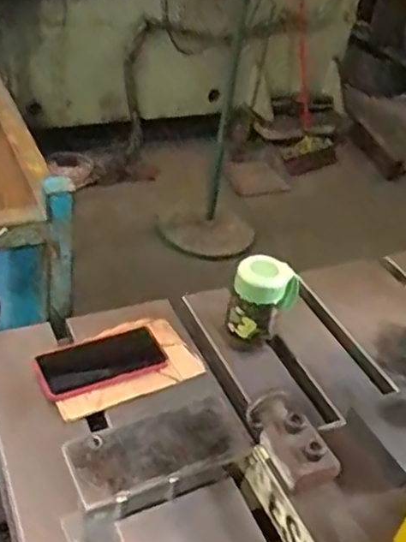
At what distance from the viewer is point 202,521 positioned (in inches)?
22.79

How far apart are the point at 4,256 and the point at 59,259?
9.6 cm

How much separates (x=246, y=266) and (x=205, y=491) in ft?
1.034

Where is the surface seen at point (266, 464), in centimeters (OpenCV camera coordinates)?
(5.8, 17.8, 58.9)

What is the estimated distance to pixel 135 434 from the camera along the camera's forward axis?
593 millimetres

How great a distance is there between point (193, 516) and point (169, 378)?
0.261 m

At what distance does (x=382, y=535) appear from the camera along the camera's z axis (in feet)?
1.762

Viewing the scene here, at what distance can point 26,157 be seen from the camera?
131.1cm

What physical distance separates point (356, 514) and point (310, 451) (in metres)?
0.062

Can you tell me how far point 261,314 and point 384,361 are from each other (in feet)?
0.675

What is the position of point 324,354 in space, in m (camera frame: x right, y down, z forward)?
(0.166, 0.117, 0.896)

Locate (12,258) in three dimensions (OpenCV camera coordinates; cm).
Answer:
(-33.4, -2.2, 108.4)

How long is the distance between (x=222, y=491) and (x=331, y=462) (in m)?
0.106

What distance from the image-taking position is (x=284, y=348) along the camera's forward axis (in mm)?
896

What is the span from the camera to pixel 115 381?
0.804 metres

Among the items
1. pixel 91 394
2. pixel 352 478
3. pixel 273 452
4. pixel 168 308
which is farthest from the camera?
pixel 168 308

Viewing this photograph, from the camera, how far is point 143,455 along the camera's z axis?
0.586 meters

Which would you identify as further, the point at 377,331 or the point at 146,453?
the point at 377,331

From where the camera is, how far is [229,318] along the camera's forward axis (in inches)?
33.85

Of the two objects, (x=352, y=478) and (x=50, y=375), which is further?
(x=50, y=375)

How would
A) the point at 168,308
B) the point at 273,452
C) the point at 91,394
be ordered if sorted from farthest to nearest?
the point at 168,308, the point at 91,394, the point at 273,452

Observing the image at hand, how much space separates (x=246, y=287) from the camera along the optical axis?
81.0 cm

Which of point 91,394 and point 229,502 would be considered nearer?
point 229,502
